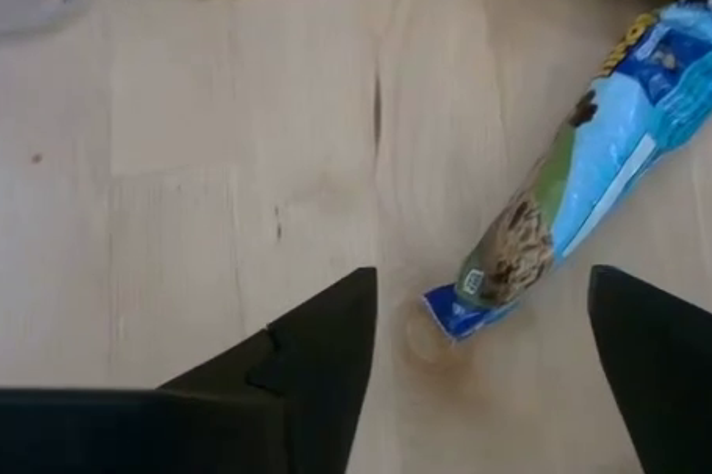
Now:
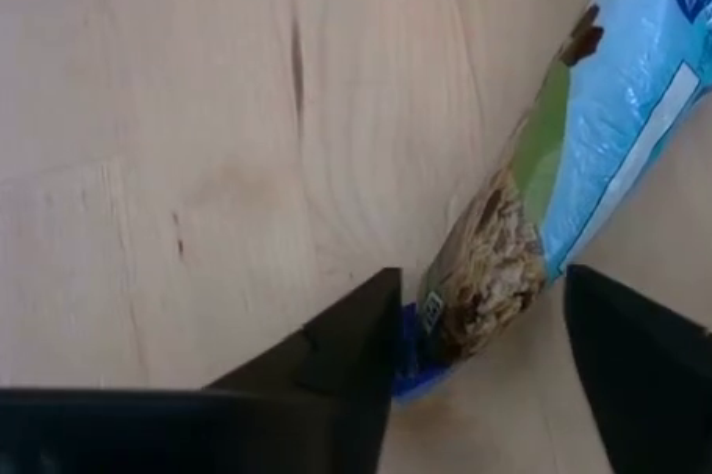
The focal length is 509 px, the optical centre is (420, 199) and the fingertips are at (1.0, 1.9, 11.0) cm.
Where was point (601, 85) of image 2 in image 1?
[594, 141]
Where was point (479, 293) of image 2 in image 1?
[511, 265]
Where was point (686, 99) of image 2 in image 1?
[647, 155]
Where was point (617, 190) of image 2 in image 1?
[601, 208]
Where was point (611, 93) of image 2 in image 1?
[600, 147]
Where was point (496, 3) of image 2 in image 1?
[524, 77]
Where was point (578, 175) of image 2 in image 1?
[576, 197]
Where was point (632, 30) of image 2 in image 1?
[616, 108]
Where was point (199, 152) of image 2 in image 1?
[298, 164]
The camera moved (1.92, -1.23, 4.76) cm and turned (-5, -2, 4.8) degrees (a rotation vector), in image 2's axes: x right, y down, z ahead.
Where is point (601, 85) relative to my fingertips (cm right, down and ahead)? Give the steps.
Same point in image 1: (594, 141)
Lens distortion: small
Without the rotation = (594, 141) rotated by (5, 2, -4.8) degrees = (609, 79)
Parallax in x = 609 - 601 = 8 px, too small to triangulate
Estimated depth ≈ 9.6 cm
Right of the camera = (x - centre x) * depth / focal length = (601 - 420) * 9.6 / 509 = 3.4 cm
Down from the camera = (y - centre y) * depth / focal length = (85 - 199) * 9.6 / 509 = -2.2 cm
From the fingertips = (right, down, depth) - fingertips = (3.4, -2.2, 9.6) - (1.0, 1.9, 11.0) = (2.4, -4.1, -1.4) cm
Between the fingers? no
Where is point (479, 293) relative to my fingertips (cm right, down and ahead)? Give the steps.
Same point in image 1: (511, 265)
Lens distortion: small
Without the rotation = (511, 265) rotated by (5, 2, -4.8) degrees = (532, 212)
Parallax in y = 212 - 293 = -81 px
Pixels from centre = 212 - 199 = 13 px
Depth = (focal length * move down - pixels from centre * move ahead) / parallax = (509 * (-1.23) - 13 * 4.76) / (-81) = (-626.07 - 61.88) / (-81) = -687.95 / (-81) = 8.5 cm
Right of the camera = (x - centre x) * depth / focal length = (479 - 420) * 8.5 / 509 = 1.0 cm
Down from the camera = (y - centre y) * depth / focal length = (293 - 199) * 8.5 / 509 = 1.6 cm
From the fingertips = (right, down, depth) - fingertips = (1.0, 1.6, 8.5) - (1.0, 1.9, 11.0) = (0.0, -0.3, -2.5) cm
Between the fingers? maybe
